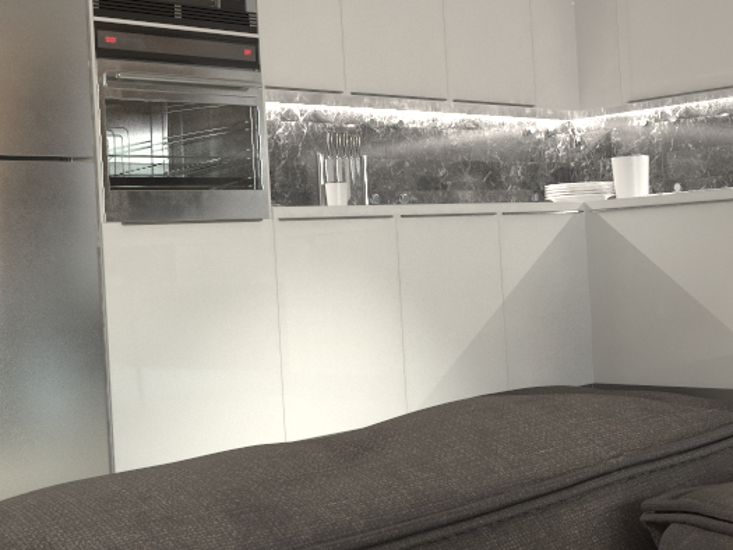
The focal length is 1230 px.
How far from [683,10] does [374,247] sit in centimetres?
202

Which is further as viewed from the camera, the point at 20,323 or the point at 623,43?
the point at 623,43

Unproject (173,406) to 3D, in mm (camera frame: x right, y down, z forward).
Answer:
(-636, 436, 4132)

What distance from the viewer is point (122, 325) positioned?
4.01 m

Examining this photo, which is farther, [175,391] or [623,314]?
[623,314]

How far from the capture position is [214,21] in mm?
4300

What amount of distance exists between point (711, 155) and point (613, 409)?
5.38 meters

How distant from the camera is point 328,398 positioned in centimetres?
459

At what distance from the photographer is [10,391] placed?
12.3 feet

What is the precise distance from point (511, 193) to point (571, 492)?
5.58m

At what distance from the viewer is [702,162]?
5959 mm

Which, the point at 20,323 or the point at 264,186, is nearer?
the point at 20,323

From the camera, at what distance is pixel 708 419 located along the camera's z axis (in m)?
0.81

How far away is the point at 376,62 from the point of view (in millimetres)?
5145

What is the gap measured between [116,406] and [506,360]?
1.90 meters

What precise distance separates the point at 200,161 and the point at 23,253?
2.40ft

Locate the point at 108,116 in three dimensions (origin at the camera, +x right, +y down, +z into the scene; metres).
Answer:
(-0.83, -0.51, 4.00)

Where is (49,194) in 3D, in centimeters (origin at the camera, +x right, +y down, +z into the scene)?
(-97, -25, 385)

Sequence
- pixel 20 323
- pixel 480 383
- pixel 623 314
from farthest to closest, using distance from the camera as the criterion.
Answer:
pixel 623 314, pixel 480 383, pixel 20 323

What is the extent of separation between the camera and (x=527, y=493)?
0.69 metres

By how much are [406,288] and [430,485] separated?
4.19 metres

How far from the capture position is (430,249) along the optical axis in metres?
4.98

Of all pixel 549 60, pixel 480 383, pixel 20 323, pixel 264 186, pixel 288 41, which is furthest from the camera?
pixel 549 60
